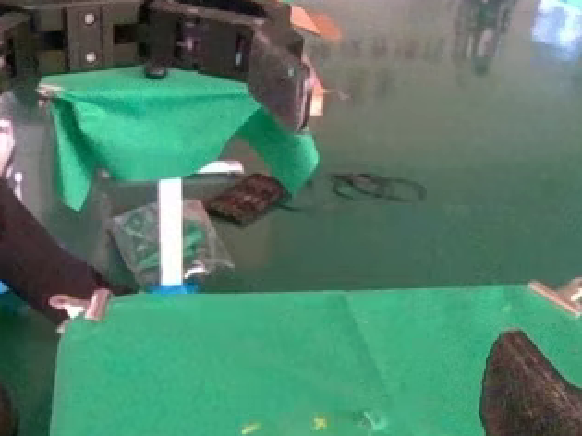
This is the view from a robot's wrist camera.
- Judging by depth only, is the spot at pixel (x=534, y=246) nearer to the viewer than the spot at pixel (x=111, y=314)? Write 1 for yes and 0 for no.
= 0
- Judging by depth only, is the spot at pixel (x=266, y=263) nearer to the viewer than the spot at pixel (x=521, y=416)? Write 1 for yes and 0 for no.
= 0
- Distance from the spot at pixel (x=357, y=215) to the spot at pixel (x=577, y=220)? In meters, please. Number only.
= 0.76
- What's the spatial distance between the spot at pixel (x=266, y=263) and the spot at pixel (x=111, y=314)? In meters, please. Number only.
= 1.77
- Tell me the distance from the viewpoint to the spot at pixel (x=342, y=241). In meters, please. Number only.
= 2.84
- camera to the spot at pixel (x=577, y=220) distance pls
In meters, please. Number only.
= 3.04
